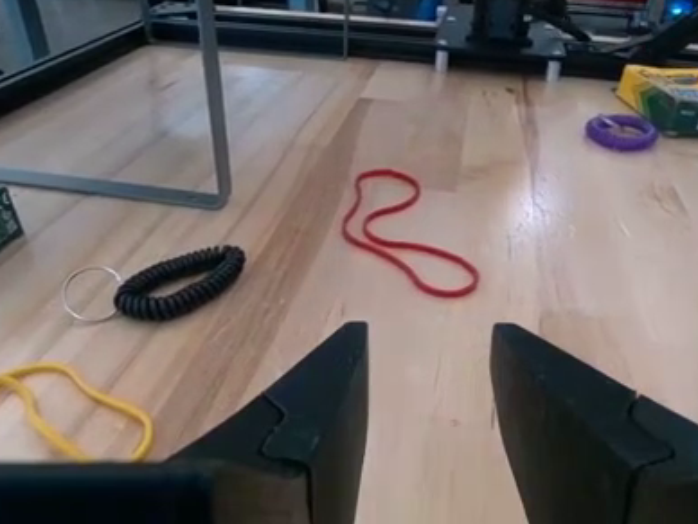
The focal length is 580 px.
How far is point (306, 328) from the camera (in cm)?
24.9
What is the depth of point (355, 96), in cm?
49.5
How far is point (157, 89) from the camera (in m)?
0.495
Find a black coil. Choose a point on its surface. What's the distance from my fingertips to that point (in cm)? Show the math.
Where the fingertips would meet: at (434, 354), depth ≈ 11.0 cm
Black coil: at (218, 262), depth ≈ 27.8 cm
Ahead = object depth − fingertip depth = 27.8 − 11.0 = 16.8 cm
Right of the fingertips ≈ -8.7 cm
Down from the fingertips ≈ -1.4 cm
Distance = √(ahead² + right² + down²) = √(16.8² + (-8.7)² + (-1.4)²) = 19.0 cm
